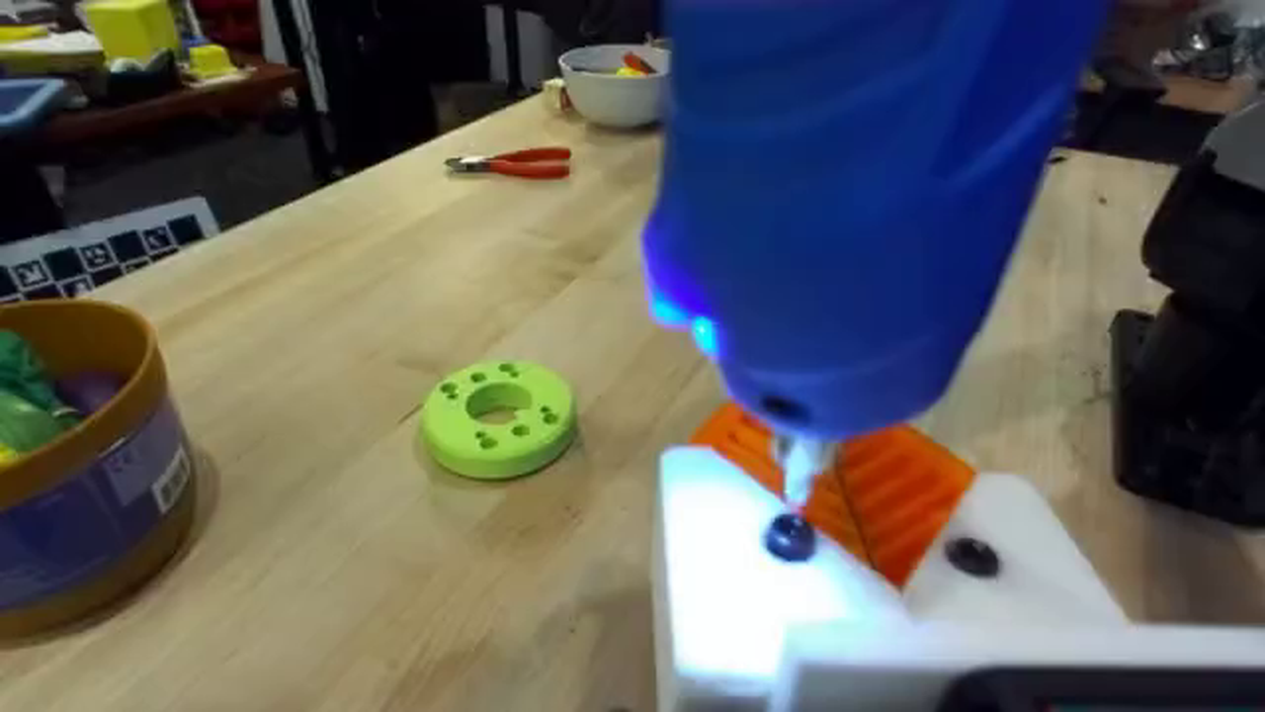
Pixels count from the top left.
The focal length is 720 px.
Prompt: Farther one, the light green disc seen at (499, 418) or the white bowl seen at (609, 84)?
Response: the white bowl

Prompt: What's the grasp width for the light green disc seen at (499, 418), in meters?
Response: 0.089 m

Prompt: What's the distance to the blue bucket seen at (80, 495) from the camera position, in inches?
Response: 11.5 in

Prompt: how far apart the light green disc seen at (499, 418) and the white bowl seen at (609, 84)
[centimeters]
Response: 51.5 cm

